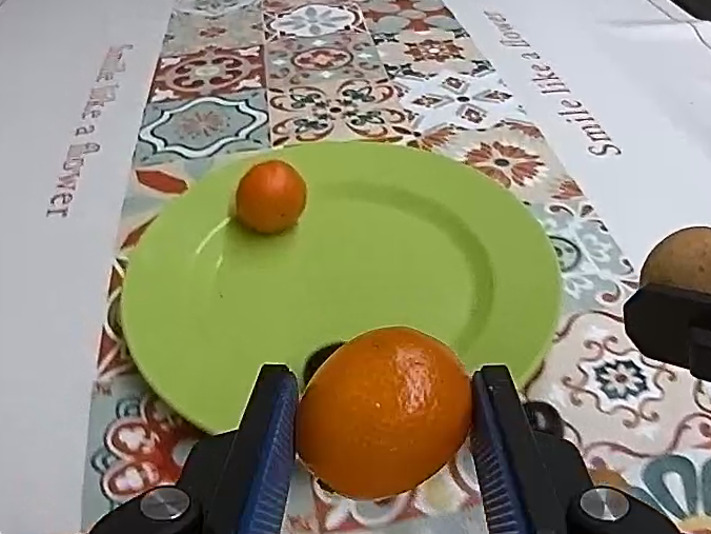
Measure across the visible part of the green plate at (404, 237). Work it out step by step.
True size ≈ 22.4 cm
Opposite edges: (121, 311), (548, 241)
Size in pixels = √((548 - 121)² + (311 - 241)²) = 433 px
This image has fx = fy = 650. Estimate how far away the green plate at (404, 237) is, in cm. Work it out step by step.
Depth = focal length · true size / size in pixels = 650 · 22.4 / 433 = 33.6 cm
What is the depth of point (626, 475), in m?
0.250
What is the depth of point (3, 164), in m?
0.439
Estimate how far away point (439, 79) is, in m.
0.530
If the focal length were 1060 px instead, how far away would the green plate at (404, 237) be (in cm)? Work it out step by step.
Depth = focal length · true size / size in pixels = 1060 · 22.4 / 433 = 54.8 cm
